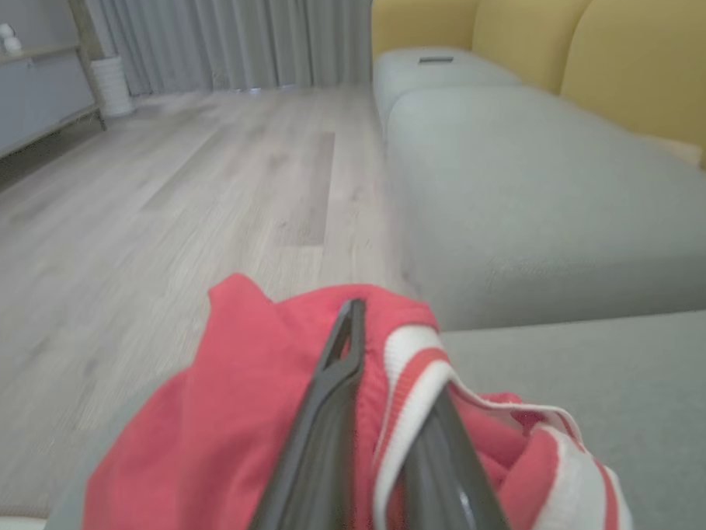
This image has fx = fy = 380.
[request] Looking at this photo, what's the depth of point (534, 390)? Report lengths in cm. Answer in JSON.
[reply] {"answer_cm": 29.9}
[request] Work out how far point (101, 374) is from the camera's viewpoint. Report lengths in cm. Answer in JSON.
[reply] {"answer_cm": 85.2}
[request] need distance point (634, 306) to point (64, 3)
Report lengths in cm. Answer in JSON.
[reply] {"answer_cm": 377.0}
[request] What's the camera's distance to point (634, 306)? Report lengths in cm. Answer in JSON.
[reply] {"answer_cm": 50.8}
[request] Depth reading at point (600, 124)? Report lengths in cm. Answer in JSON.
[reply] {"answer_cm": 92.6}
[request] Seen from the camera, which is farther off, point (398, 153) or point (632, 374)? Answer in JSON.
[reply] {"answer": "point (398, 153)"}
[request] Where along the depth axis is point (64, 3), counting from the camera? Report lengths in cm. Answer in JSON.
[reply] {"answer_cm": 269.1}
